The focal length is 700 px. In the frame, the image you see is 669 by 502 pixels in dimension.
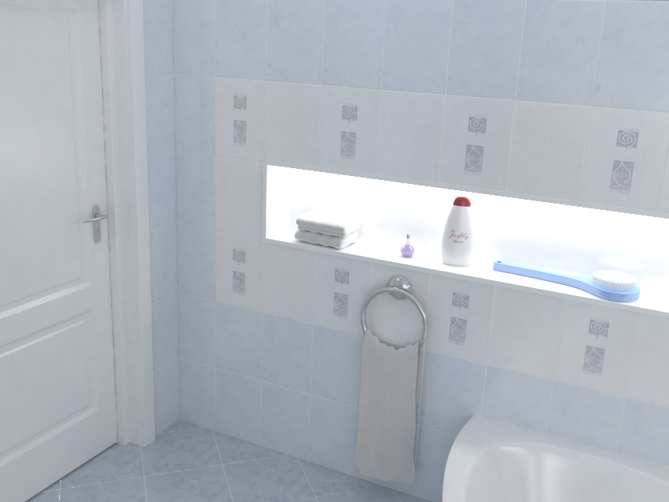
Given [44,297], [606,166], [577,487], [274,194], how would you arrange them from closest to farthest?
[606,166]
[577,487]
[44,297]
[274,194]

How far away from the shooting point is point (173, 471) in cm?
308

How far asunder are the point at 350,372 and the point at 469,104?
1.22m

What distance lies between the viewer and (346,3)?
2590 mm

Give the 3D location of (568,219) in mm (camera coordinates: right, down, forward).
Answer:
(876, -117, 2593)

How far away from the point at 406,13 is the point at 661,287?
135 centimetres

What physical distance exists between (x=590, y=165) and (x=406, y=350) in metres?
0.99

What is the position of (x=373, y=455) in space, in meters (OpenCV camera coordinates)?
(0.16, 0.84, 2.90)

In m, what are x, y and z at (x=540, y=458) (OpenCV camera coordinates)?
(0.75, 0.76, 2.55)

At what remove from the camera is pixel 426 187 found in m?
2.82

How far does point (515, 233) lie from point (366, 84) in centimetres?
81

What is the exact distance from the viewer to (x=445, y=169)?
257 centimetres

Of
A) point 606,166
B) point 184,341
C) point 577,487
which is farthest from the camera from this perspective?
point 184,341

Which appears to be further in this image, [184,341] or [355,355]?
[184,341]

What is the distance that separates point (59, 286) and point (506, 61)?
6.26 feet

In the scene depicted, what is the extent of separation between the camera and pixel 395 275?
2.76 meters

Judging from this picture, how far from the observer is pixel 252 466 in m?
3.13

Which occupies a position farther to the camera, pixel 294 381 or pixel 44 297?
pixel 294 381

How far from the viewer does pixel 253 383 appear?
3224 millimetres

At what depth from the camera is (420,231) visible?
2879 mm

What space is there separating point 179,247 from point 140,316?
36cm

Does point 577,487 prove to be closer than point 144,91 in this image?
Yes

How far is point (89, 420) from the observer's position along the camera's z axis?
309 cm
